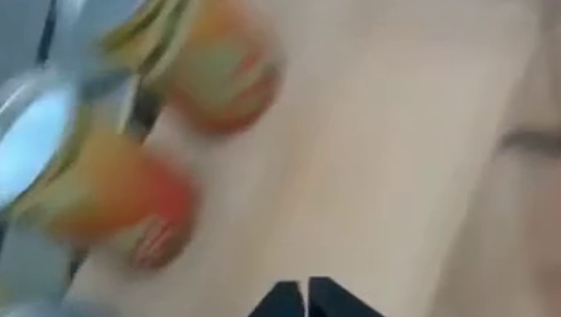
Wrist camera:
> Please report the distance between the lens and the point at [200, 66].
10.8 in.
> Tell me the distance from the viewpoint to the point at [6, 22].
105.2 in.
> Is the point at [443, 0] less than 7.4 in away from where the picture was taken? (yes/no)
No.
